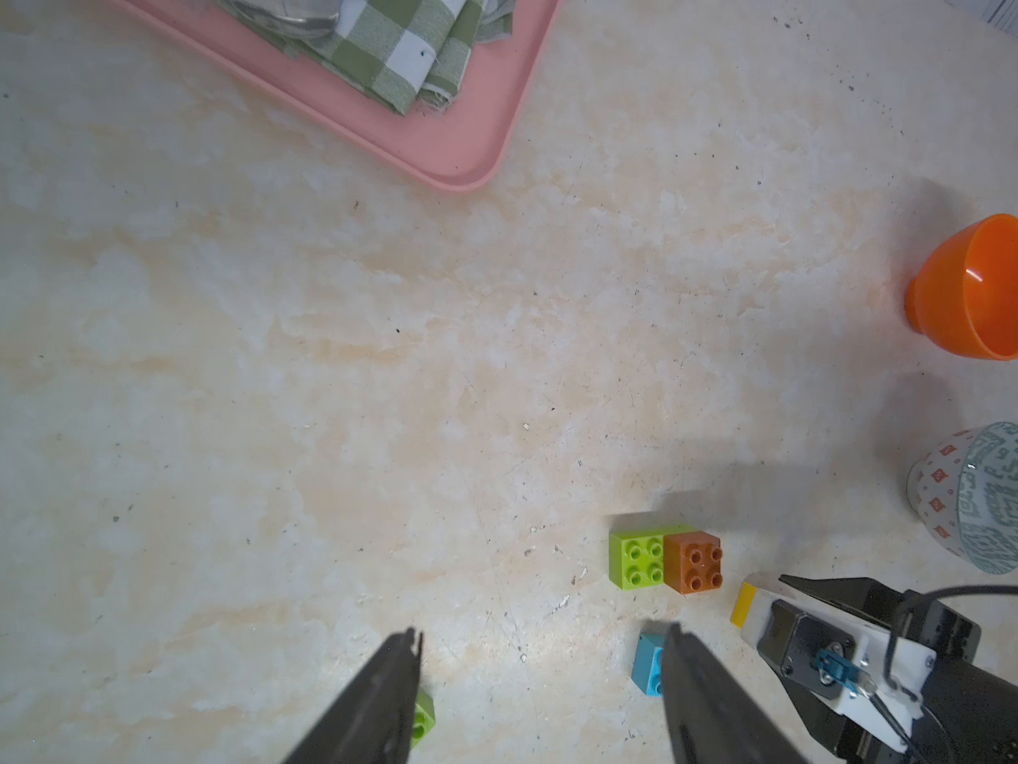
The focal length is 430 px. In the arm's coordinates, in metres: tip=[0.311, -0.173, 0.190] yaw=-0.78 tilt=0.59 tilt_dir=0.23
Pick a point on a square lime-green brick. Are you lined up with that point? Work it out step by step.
Square lime-green brick: pixel (636, 547)
Spot straight below the gripper: (430, 496)
Offset right in the picture ~ 0.130 m
Offset up in the picture ~ -0.036 m
Picture right, in the arm's axes = (cos(yaw), sin(yaw)) = (cos(-0.78), sin(-0.78)) = (0.711, -0.703)
Picture up, in the arm's axes = (-sin(yaw), cos(yaw)) = (0.703, 0.711)
Move = offset right * picture right + offset up * picture up = 0.130 * (0.711, -0.703) + (-0.036) * (0.703, 0.711) = (0.067, -0.117) m
New position = tip + move = (0.311, -0.173) + (0.067, -0.117) = (0.378, -0.290) m
Distance to move = sqrt(0.067**2 + (-0.117)**2) = 0.135 m
Lined up (within 0.02 m)? 0.135 >= 0.02, so no
